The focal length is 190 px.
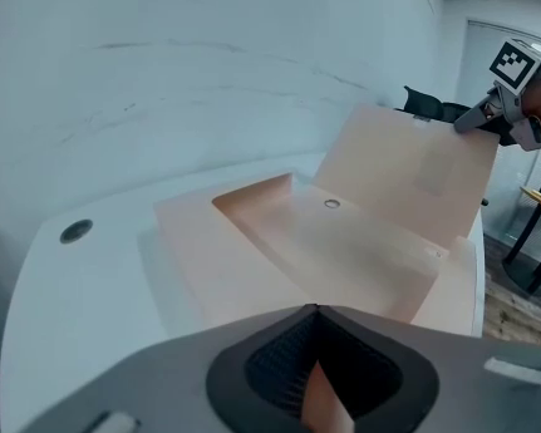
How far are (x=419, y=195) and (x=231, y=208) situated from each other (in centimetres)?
30.9

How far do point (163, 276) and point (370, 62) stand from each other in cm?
111.9

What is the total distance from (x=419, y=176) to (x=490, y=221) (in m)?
2.500

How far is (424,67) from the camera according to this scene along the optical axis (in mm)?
1063

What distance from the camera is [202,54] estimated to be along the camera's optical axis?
0.366 meters

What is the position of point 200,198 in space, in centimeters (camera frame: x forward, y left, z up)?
(23.2, 8.5, 2.1)

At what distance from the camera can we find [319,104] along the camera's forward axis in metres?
0.639

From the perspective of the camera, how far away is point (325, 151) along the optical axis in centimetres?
77.2

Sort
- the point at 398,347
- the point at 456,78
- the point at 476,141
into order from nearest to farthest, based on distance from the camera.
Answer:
1. the point at 398,347
2. the point at 476,141
3. the point at 456,78

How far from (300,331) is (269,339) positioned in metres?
0.022

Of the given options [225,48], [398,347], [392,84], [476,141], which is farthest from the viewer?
[392,84]

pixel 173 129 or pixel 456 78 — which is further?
pixel 456 78

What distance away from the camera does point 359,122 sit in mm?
350

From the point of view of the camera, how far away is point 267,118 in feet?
1.803

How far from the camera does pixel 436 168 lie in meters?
0.238

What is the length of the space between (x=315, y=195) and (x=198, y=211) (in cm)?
23.2

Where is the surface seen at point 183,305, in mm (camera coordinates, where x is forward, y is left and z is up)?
(185, 92, -90)

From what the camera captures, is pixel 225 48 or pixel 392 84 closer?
pixel 225 48

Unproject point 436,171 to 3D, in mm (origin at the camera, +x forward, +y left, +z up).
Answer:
(237, -276, 80)

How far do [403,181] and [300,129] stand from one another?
46.2 centimetres

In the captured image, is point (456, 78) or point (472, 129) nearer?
point (472, 129)

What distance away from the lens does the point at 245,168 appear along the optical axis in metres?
0.528

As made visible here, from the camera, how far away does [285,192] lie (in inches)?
13.95
